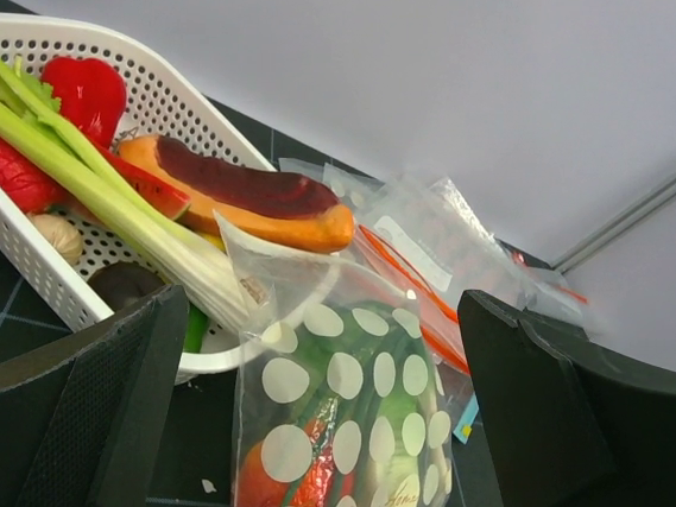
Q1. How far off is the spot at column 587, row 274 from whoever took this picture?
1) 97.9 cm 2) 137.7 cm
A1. 1

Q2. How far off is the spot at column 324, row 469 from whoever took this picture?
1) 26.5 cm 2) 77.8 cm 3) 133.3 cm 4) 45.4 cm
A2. 1

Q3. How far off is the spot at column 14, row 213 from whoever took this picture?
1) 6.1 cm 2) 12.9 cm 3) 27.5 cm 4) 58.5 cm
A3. 3

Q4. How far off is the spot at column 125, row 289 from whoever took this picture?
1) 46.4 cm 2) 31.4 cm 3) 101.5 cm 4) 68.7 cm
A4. 2

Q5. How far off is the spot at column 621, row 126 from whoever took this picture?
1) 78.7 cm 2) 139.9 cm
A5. 1

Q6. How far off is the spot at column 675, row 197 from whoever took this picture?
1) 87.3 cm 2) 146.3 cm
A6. 1

